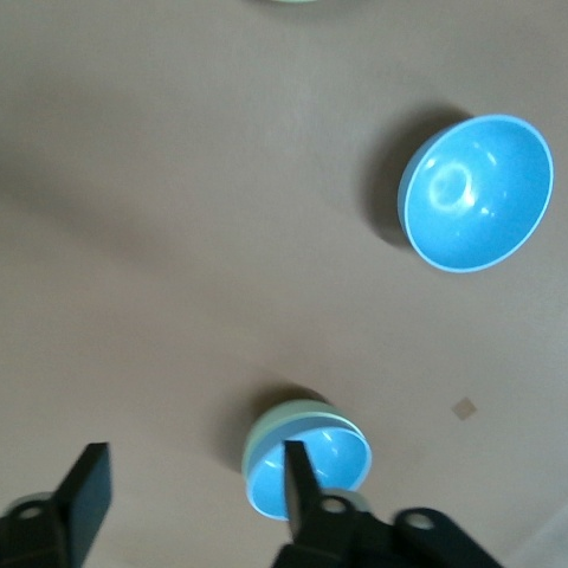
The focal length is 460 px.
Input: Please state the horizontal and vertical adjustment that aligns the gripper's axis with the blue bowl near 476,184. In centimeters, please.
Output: 24.2 cm right and 13.7 cm up to line up with the blue bowl near 476,184.
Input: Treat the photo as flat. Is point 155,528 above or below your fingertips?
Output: Point 155,528 appears below the fingertips in the photo.
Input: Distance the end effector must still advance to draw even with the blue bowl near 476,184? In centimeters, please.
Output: Around 27.2 cm forward.
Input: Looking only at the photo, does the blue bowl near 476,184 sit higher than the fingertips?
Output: Yes.
